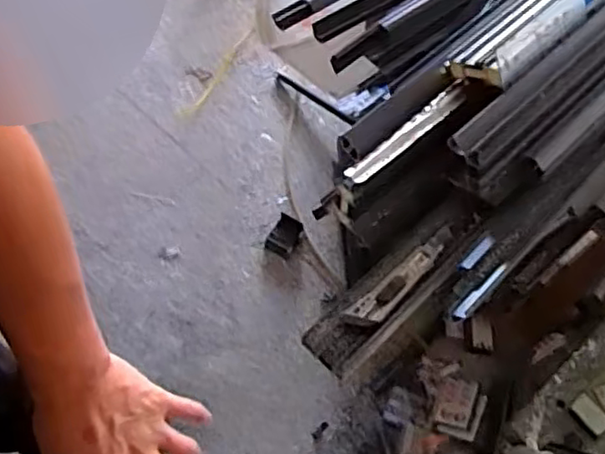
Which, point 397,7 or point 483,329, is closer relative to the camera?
point 397,7

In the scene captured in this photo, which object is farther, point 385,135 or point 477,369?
point 477,369

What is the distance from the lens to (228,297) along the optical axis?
1565 millimetres

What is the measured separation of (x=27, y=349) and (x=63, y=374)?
3.9 cm

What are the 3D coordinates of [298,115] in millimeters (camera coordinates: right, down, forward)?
(-10, -306, 1840)

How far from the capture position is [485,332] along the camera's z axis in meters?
1.47

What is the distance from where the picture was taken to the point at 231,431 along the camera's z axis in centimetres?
142.4

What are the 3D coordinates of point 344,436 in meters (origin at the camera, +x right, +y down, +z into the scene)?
(0.089, 0.441, 1.412)

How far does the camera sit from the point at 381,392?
1.45 meters

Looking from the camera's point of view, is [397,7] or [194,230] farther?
[194,230]

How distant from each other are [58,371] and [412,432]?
3.402 ft

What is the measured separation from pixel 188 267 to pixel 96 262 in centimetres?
21.4

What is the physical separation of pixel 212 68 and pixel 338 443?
43.14 inches

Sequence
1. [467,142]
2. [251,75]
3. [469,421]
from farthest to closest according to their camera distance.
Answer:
[251,75] > [469,421] > [467,142]

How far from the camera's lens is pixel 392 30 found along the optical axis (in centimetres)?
100.2

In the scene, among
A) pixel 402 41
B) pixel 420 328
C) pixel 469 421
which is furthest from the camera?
pixel 420 328

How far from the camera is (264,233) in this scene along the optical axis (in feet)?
5.34

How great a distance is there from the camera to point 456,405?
137.7cm

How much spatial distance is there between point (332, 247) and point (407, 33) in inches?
26.87

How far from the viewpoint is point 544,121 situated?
2.710 feet

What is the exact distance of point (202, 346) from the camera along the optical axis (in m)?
1.52

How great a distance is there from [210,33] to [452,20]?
43.67 inches

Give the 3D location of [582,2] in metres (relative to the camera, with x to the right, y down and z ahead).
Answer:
(0.364, -0.290, 0.852)
